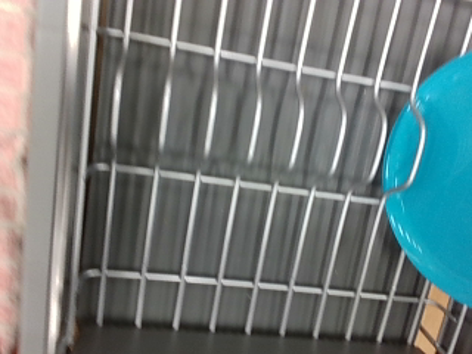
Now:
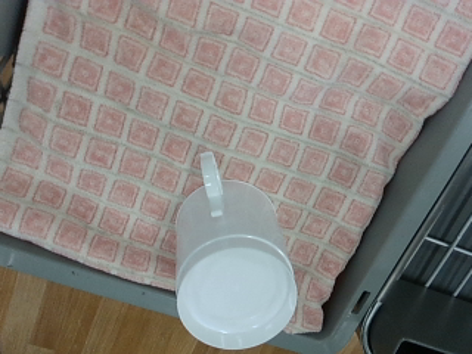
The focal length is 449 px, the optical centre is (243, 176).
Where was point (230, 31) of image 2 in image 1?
out of view
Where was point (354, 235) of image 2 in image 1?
[3, 301]
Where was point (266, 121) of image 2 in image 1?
out of view
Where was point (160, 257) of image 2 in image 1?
out of view
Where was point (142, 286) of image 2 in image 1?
out of view
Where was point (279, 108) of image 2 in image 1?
out of view
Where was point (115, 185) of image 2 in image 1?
out of view
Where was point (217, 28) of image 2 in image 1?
out of view
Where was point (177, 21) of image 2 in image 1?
out of view
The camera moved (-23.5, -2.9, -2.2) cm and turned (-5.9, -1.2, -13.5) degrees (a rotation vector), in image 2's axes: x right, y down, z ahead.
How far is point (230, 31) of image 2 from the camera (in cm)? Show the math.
Same point in image 1: out of view, so can't triangulate
Estimated depth ≈ 27.2 cm
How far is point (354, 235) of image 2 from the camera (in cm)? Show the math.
Same point in image 1: (3, 301)
Lens distortion: small
Corrected for the turn = (3, 301) rotated by (5.9, 1.2, 13.5) degrees = (2, 196)
Parallax in x = 2 - 354 = -352 px
Pixels from centre = 2 - 243 = -241 px
Depth = (focal length · move right - pixels from centre · move ahead) / parallax = (449 · (-23.5) - (-241) · (-2.2)) / (-352) = (-10551.5 - 530.2) / (-352) = -11081.7 / (-352) = 31.5 cm
